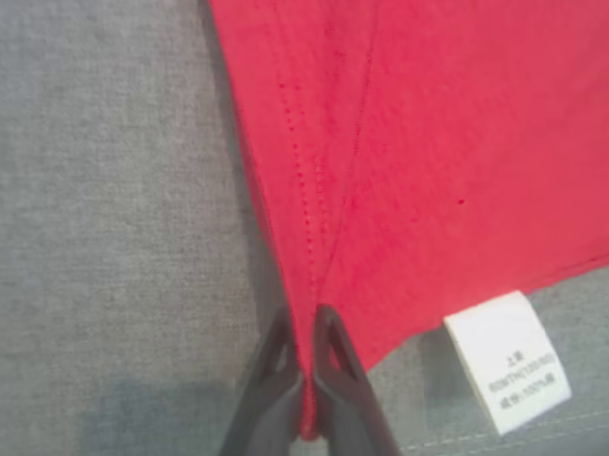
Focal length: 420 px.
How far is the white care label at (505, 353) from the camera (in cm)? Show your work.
True size ~ 3.3 cm
Edges: (481, 305), (537, 416)
Apparent size = sqrt((537 - 481)**2 + (416 - 305)**2) = 124 px
Distance from the camera = focal length * true size / apparent size = 420 * 3.3 / 124 = 11.2 cm
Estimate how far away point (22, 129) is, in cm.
9.7
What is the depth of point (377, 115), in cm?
11.8
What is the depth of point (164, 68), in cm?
10.6
